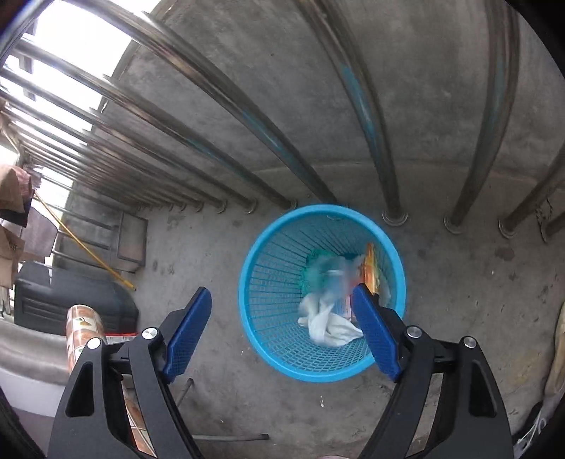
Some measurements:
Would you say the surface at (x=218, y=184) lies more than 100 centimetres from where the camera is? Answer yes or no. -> No.
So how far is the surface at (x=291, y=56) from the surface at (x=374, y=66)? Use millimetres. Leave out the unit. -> 134
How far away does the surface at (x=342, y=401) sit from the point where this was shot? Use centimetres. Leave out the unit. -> 38
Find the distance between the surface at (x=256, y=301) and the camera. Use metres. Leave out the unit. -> 0.35
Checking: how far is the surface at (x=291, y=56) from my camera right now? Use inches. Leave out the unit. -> 11
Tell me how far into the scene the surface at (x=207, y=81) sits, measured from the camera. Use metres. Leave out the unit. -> 0.20
